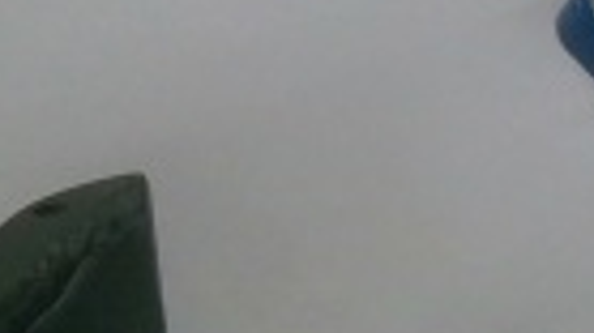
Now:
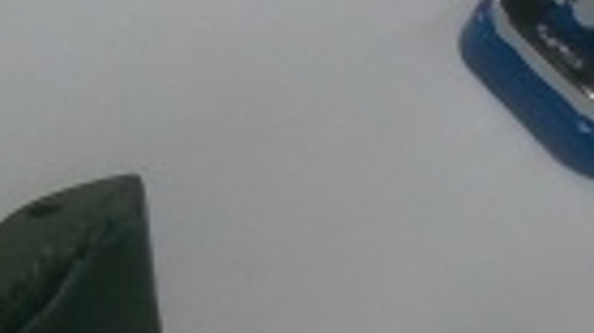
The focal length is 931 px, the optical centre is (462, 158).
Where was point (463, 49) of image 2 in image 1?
[561, 31]
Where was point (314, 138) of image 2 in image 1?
[425, 108]
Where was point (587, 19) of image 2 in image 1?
out of view
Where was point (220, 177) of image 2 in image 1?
[342, 140]
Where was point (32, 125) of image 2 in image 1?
[170, 89]
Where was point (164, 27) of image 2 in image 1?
[284, 4]
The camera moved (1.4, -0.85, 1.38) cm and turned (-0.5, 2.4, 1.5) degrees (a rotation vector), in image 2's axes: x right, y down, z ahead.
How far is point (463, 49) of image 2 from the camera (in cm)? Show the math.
Match in image 1: (561, 31)
Lens distortion: small
With the camera's turn undone = (561, 31) rotated by (0.5, -2.4, -1.5) degrees = (518, 21)
Shift in x = 518 − 463 = 55 px
Pixels from centre = 518 − 462 = 56 px
Depth = (focal length × move right − pixels from centre × move ahead) / shift = (931 × 1.4 − 56 × 1.38) / 55 = (1303.4 − 77.28) / 55 = 1226.12 / 55 = 22.3 cm
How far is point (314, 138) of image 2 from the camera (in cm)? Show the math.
Match in image 1: (425, 108)
Lens distortion: small
With the camera's turn undone = (425, 108) rotated by (0.5, -2.4, -1.5) degrees = (384, 101)
Shift in x = 384 − 314 = 70 px
Pixels from centre = 384 − 462 = -78 px
Depth = (focal length × move right − pixels from centre × move ahead) / shift = (931 × 1.4 − (-78) × 1.38) / 70 = (1303.4 − (-107.64)) / 70 = 1411.04 / 70 = 20.2 cm
